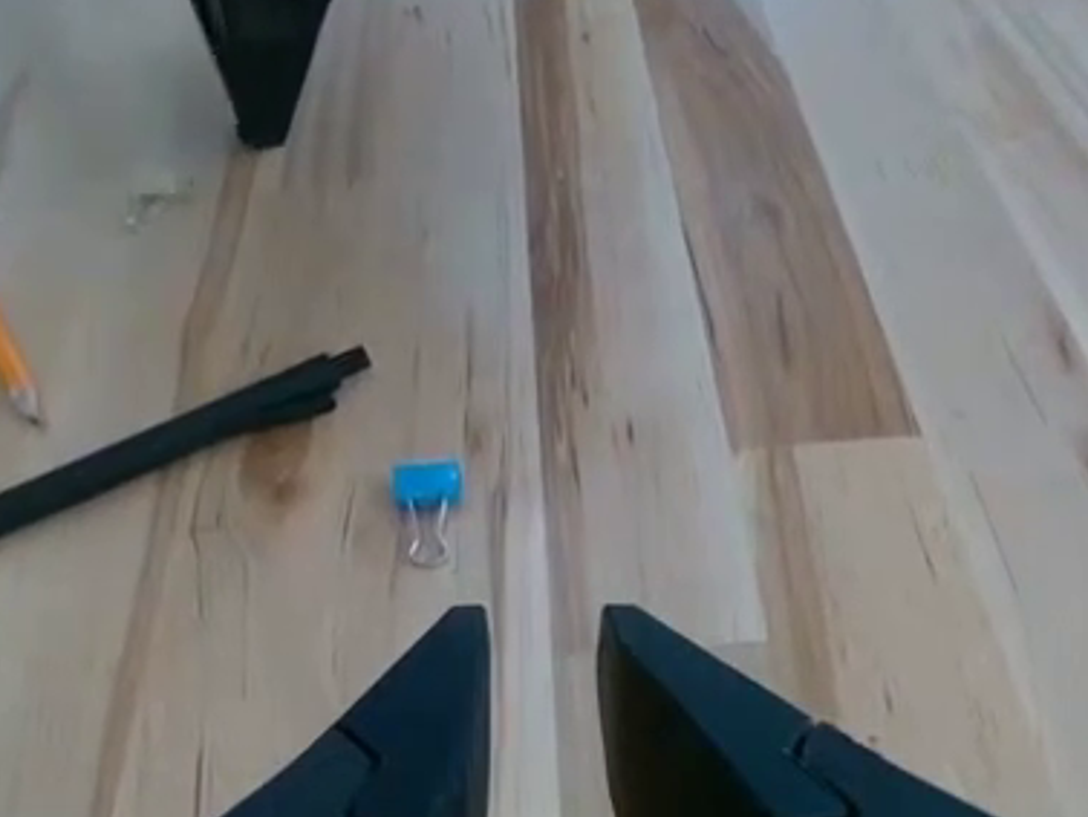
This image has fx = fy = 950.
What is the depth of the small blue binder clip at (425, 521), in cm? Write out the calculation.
Physical size ~ 2.5 cm
Opposite edges: (425, 463), (425, 567)
Size in the image = 567 - 463 = 104 px
Depth = focal length * physical size / size in the image = 950 * 2.5 / 104 = 22.8 cm
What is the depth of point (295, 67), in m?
0.296
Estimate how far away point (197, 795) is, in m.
0.186
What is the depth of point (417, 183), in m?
0.294
